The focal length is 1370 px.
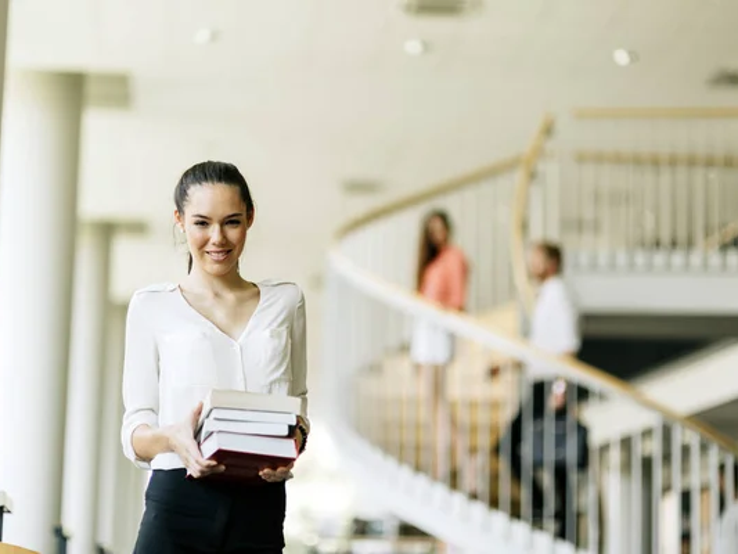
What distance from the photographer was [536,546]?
24.6 ft

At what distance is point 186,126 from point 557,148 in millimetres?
3328

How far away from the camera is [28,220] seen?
362 inches

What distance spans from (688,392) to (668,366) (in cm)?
183

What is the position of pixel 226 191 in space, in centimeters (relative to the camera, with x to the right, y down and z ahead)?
(-25, -15, 244)

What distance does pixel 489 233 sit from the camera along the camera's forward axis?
598 inches

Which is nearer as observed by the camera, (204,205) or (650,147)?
(204,205)

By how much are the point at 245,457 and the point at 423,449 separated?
6444 millimetres

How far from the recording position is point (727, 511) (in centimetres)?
746

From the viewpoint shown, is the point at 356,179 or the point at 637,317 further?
the point at 356,179

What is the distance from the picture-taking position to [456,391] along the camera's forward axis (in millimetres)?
11792

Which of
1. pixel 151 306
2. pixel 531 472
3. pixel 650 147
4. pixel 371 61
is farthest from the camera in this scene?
pixel 650 147

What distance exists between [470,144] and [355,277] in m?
3.45

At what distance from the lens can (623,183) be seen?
45.5 feet

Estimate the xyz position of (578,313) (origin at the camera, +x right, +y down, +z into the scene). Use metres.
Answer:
(1.39, 0.24, 9.12)

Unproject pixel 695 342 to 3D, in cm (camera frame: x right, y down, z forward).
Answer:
(380, 76, 1601)

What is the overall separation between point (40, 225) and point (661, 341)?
9.87m

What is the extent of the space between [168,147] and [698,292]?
491 centimetres

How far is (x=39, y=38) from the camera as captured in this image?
8685 mm

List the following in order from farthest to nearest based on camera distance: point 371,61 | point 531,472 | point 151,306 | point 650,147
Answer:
point 650,147
point 371,61
point 531,472
point 151,306

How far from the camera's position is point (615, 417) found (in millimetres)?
14330

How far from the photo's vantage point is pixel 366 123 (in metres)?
11.1
